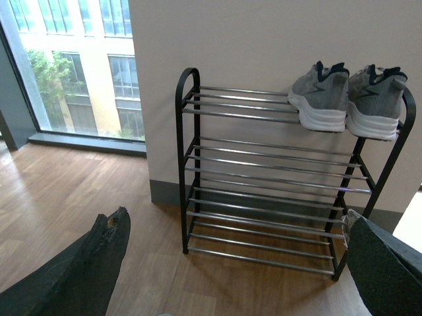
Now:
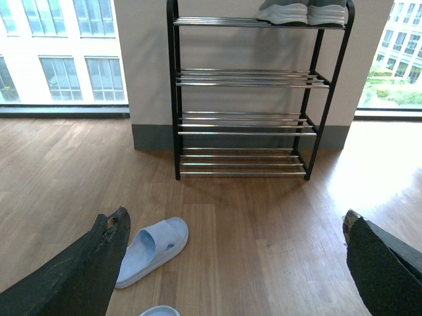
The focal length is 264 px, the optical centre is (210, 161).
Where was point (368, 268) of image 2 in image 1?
on the gripper
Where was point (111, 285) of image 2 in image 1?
on the gripper
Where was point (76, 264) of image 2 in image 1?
on the gripper
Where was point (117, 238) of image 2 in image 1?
on the gripper
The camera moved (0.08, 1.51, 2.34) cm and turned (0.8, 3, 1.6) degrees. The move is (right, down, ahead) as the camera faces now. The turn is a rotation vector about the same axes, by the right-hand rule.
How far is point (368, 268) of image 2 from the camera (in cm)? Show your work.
In image 1: it moves with the camera, so can't triangulate
Depth by eye: about 8.3 cm
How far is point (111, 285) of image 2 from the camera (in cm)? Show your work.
In image 1: it moves with the camera, so can't triangulate
Depth by eye: about 8.6 cm
